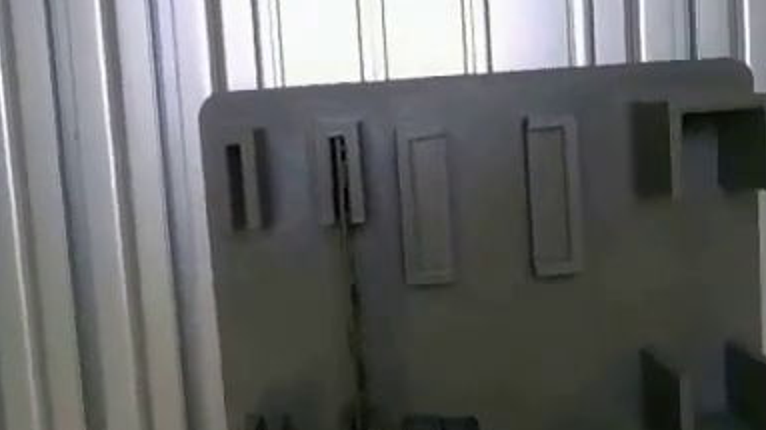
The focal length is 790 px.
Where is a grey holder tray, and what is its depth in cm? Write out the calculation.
Location: (553, 227)
Endpoints: (218, 306), (758, 270)
Apparent size = sqrt((758 - 218)^2 + (306 - 270)^2) = 541 px
Real size ≈ 20.6 cm
Depth = focal length * real size / apparent size = 790 * 20.6 / 541 = 30.1 cm
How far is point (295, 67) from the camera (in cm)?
30.0
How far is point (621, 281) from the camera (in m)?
0.297
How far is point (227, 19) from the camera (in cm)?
29.9
